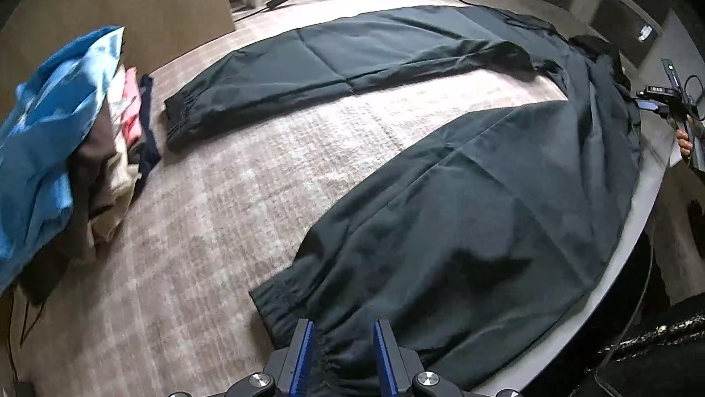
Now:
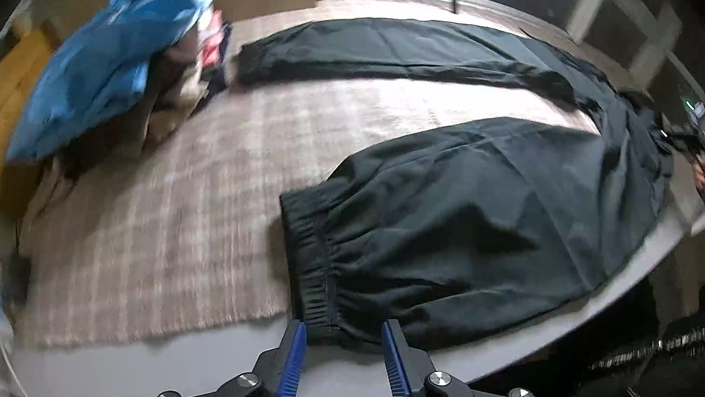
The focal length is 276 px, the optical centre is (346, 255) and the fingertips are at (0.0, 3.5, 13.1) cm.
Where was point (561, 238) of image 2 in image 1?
[552, 240]
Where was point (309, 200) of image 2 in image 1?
[282, 294]
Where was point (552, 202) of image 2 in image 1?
[538, 201]
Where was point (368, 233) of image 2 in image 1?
[355, 314]
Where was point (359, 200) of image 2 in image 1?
[335, 280]
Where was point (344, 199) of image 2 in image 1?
[319, 283]
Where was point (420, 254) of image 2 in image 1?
[413, 321]
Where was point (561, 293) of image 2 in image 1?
[563, 302]
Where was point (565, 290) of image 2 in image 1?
[566, 297]
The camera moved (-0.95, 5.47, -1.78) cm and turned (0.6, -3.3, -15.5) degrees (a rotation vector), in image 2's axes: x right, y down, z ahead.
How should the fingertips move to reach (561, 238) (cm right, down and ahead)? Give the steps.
Same point in image 1: (552, 240)
Lens distortion: too large to triangulate
Depth by eye: about 18.9 cm
Right of the camera: about 19.0 cm
Down from the camera: about -1.6 cm
Offset = (right, down, depth) - fingertips = (19.0, -1.6, 18.9) - (0.0, 3.5, 13.1) = (19.0, -5.1, 5.8) cm
Between the fingers? no
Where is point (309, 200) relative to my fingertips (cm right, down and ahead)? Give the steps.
Same point in image 1: (282, 294)
Lens distortion: small
With the camera's turn undone = (282, 294) rotated by (-0.6, 3.3, 15.5) degrees = (290, 280)
Shift in y = 280 - 200 = 80 px
Pixels from centre = 280 - 255 = 25 px
Depth = (focal length * move down - pixels from centre * move ahead) / shift = (276 * 5.47 - 25 * (-1.78)) / 80 = (1509.72 - (-44.5)) / 80 = 1554.22 / 80 = 19.4 cm
Right of the camera: about -2.7 cm
Down from the camera: about -4.0 cm
Offset = (right, down, depth) - fingertips = (-2.7, -4.0, 19.4) - (0.0, 3.5, 13.1) = (-2.7, -7.5, 6.3) cm
Between the fingers? no
